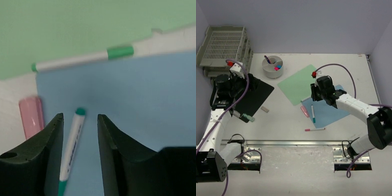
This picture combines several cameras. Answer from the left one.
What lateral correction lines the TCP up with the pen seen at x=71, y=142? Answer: Left by 0.4 in
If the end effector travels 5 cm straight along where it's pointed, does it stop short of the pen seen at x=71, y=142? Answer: No
